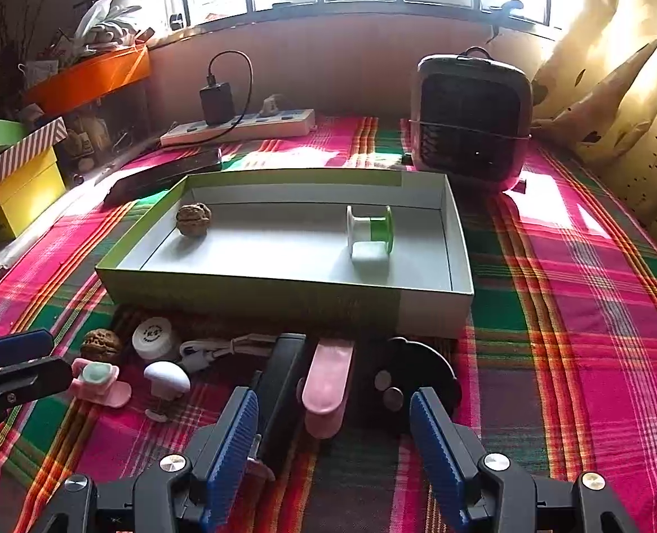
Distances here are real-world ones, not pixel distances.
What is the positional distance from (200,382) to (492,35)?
2.186 feet

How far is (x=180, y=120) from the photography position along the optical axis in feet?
2.193

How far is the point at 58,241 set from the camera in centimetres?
33.0

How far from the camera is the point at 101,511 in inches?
2.09

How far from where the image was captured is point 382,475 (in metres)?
0.130

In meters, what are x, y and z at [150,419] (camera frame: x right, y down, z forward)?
(-0.096, 0.079, 0.155)

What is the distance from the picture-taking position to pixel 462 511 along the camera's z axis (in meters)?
0.059

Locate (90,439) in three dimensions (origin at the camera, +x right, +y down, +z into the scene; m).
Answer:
(-0.136, 0.092, 0.143)

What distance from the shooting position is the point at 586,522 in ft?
0.136

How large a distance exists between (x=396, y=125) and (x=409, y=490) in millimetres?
519

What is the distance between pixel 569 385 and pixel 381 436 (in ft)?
0.370

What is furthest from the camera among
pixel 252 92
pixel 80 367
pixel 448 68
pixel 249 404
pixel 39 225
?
pixel 252 92

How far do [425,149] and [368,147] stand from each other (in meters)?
0.128

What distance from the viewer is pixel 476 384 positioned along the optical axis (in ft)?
0.531

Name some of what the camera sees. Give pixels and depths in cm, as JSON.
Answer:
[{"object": "black bar", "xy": [281, 381], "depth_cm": 14.3}, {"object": "small heater", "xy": [470, 121], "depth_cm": 28.4}, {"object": "black disc", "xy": [406, 376], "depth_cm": 14.5}]

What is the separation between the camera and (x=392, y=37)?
51.1cm

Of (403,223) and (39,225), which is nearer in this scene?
(403,223)

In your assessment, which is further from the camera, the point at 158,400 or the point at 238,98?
the point at 238,98
